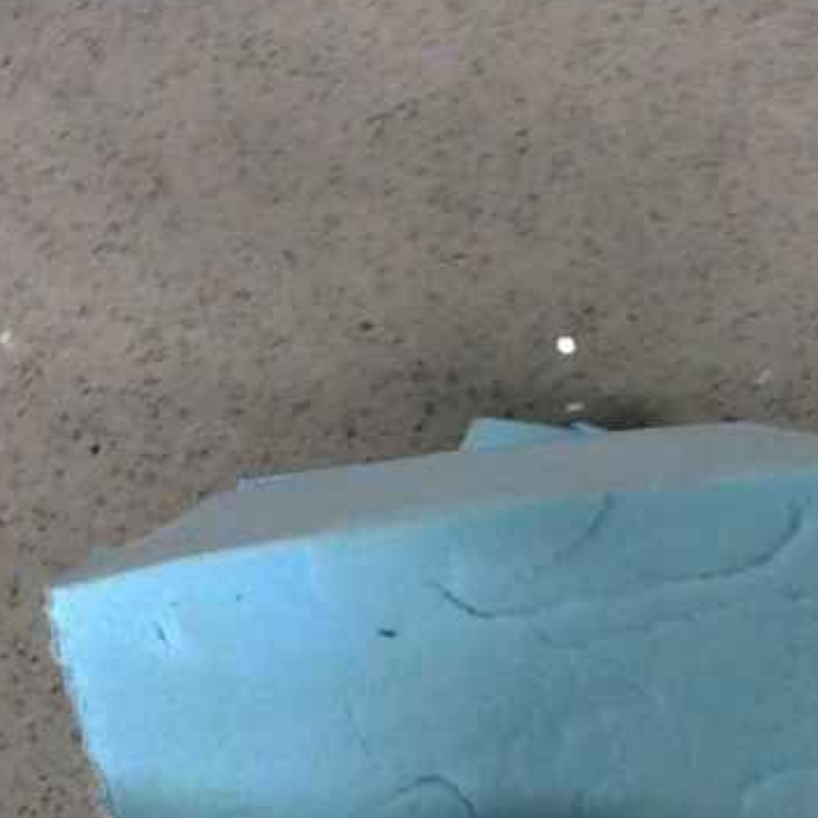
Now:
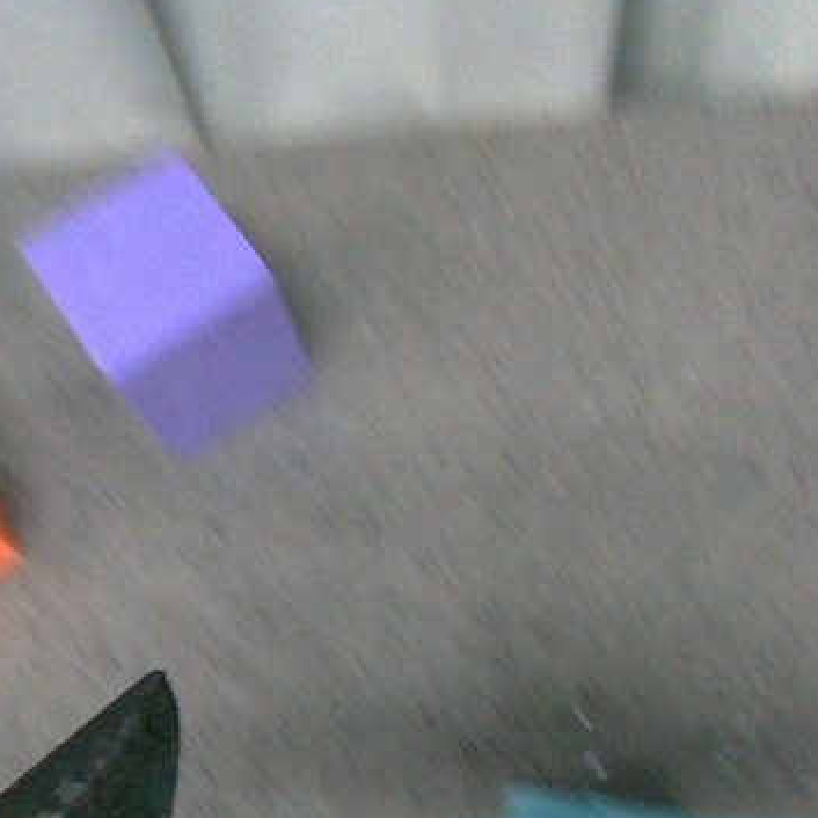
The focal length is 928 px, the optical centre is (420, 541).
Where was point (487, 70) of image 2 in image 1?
out of view
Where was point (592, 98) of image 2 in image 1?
out of view
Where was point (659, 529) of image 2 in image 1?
[695, 108]
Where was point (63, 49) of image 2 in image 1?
out of view
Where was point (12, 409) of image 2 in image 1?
out of view
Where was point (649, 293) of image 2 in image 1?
out of view
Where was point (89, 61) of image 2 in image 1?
out of view
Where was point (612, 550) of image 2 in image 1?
[631, 130]
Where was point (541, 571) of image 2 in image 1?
[535, 147]
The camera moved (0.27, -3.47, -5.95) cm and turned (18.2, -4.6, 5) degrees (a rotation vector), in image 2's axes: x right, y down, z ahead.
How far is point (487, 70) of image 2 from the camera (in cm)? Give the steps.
Match in image 1: out of view, so can't triangulate
Depth by eye ≈ 35.4 cm
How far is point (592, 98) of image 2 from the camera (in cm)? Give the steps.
Match in image 1: out of view, so can't triangulate
Depth by eye ≈ 37.4 cm
